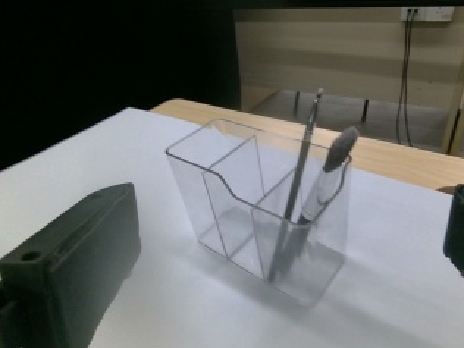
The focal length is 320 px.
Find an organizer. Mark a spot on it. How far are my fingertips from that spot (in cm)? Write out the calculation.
Where the fingertips would meet: pixel (287, 197), depth ≈ 11.2 cm
Organizer: pixel (234, 160), depth ≈ 24.2 cm
Forward = object depth - fingertip depth = 24.2 - 11.2 = 13.0 cm
Right of the fingertips ≈ -3.0 cm
Down from the fingertips ≈ -1.8 cm
Straight-line distance = sqrt(forward^2 + right^2 + down^2) = sqrt(13.0^2 + (-3.0)^2 + (-1.8)^2) = 13.5 cm
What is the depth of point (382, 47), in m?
1.296
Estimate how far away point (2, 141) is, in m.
0.750
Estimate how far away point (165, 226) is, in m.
0.319
